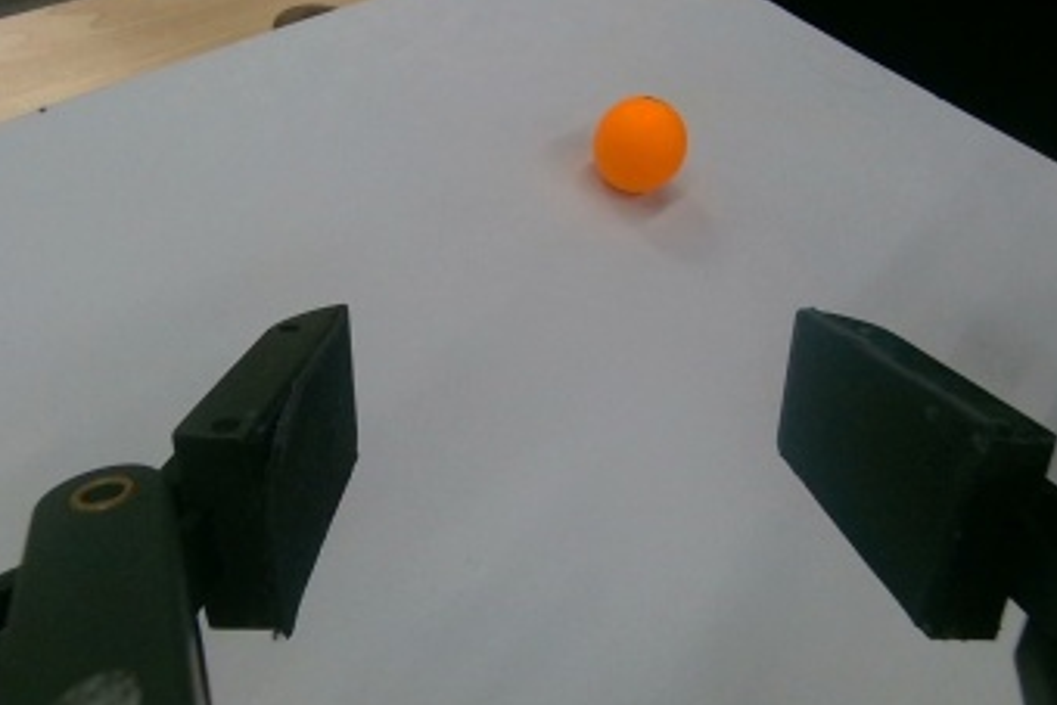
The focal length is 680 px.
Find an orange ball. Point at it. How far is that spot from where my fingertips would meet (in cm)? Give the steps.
Where the fingertips would meet: at (561, 383), depth ≈ 11.2 cm
Orange ball: at (638, 144), depth ≈ 27.8 cm
Forward = object depth − fingertip depth = 27.8 − 11.2 = 16.6 cm
Right of the fingertips ≈ 4.8 cm
Down from the fingertips ≈ -8.9 cm
Straight-line distance = √(forward² + right² + down²) = √(16.6² + 4.8² + (-8.9)²) = 19.4 cm
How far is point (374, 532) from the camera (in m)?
0.196
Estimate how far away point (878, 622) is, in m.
0.206
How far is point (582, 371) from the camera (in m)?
0.241
